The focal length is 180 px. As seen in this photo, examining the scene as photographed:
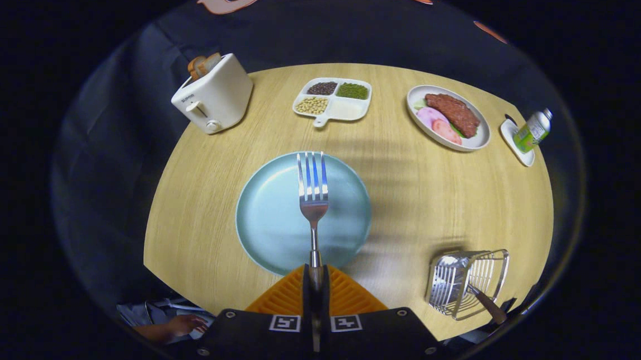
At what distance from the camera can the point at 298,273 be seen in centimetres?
11.9

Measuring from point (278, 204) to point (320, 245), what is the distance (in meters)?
0.102

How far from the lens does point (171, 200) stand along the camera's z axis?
35.5cm

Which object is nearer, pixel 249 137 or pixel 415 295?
pixel 415 295

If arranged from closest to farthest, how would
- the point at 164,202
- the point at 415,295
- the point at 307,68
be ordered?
the point at 415,295 → the point at 164,202 → the point at 307,68

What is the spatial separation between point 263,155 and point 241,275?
0.866 feet

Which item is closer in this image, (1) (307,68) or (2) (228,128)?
(2) (228,128)

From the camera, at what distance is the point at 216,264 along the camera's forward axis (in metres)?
0.270

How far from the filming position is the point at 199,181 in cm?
35.8

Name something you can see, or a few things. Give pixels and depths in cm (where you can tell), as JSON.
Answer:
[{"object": "pale blue plate", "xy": [267, 219], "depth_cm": 28.1}, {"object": "fork", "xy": [312, 192]}, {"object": "spoon", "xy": [486, 303]}]

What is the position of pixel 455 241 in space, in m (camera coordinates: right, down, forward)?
(0.215, 0.106, 0.218)

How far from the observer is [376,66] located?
0.455 metres

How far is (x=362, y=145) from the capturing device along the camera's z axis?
321mm

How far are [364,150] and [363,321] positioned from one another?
0.972 feet

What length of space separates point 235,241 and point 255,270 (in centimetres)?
6.9

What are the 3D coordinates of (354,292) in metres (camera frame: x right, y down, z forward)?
(0.021, 0.079, 0.091)

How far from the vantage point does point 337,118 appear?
33.8 centimetres

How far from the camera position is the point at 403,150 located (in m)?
0.302
